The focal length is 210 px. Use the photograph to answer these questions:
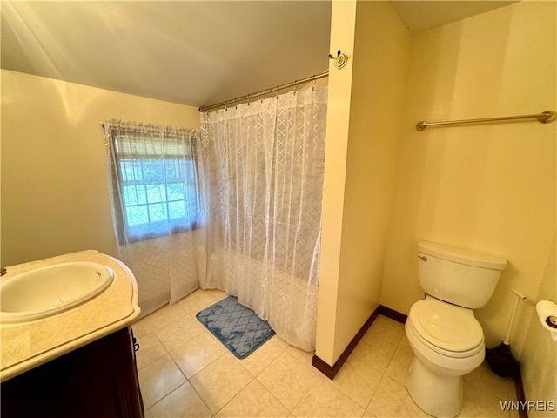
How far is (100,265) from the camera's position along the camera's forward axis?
3.50 feet

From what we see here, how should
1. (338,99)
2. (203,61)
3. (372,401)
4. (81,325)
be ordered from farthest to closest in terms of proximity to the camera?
(203,61), (372,401), (338,99), (81,325)

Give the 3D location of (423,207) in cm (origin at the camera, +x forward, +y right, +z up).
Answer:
(161, 111, 1)

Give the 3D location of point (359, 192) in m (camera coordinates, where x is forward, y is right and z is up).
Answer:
(1.24, 0.47, 0.09)

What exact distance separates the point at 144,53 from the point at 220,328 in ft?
6.92

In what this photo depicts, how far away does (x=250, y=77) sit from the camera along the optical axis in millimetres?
1719

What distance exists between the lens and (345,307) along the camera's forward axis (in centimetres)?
136

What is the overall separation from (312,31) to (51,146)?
186cm

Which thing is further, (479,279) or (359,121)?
(479,279)

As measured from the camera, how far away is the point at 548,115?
115 centimetres

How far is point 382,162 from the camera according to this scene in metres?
1.47

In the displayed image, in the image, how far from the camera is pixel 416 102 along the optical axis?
1.55 m

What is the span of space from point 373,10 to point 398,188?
1.16 metres

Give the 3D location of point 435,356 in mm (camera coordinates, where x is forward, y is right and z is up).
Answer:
(1081, 805, -756)

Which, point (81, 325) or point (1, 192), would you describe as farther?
point (1, 192)

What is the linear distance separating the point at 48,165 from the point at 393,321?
9.53ft

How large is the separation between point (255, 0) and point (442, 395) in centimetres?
240

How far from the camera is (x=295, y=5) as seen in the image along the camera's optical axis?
118cm

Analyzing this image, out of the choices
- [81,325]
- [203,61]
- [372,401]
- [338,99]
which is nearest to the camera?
[81,325]

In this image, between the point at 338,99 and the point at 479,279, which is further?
the point at 479,279

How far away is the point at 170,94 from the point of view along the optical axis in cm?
179

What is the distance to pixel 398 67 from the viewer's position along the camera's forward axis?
1417 millimetres

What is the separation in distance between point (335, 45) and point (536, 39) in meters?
1.16
